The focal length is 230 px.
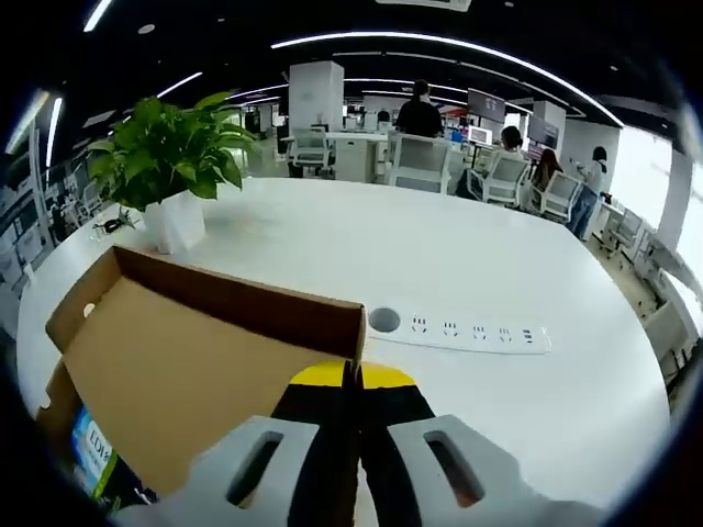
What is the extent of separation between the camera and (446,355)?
234 millimetres

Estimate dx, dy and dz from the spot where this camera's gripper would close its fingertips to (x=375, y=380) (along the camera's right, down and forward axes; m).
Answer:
(-0.002, -0.005, -0.040)

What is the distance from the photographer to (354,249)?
0.412m

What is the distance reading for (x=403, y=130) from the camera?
2.024 meters

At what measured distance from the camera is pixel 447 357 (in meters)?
0.232

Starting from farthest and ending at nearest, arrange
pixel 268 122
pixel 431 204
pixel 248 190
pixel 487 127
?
pixel 268 122 > pixel 487 127 > pixel 248 190 > pixel 431 204

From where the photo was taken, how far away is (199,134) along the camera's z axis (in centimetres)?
30.5

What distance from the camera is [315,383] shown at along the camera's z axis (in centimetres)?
8.2

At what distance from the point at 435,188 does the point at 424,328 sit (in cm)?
175.5

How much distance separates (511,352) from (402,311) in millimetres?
161

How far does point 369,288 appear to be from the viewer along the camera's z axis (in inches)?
12.98

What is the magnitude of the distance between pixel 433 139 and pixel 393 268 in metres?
1.547

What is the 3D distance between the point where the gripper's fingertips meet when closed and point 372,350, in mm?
125

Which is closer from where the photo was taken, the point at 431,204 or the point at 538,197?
the point at 431,204

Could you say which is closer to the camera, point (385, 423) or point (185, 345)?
point (385, 423)

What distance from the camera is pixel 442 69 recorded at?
345.5cm

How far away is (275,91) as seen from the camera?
14.109 ft

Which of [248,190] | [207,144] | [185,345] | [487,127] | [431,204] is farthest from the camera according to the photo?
[487,127]

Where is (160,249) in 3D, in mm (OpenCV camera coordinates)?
(-416, -21, 374)

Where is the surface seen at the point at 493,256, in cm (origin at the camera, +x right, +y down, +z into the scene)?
(28.7, -0.7, 40.9)

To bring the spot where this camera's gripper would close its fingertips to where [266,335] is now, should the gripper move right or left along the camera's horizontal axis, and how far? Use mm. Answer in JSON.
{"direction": "left", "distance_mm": 70}

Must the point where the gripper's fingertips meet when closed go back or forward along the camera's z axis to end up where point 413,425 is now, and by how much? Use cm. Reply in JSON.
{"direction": "back", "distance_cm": 7.3}

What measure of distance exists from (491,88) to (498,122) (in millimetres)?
3098

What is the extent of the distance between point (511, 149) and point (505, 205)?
2.042 feet

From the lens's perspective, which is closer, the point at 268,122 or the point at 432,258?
the point at 432,258

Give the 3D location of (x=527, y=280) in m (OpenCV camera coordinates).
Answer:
(0.330, 0.040, 0.344)

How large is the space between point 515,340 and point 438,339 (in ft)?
0.382
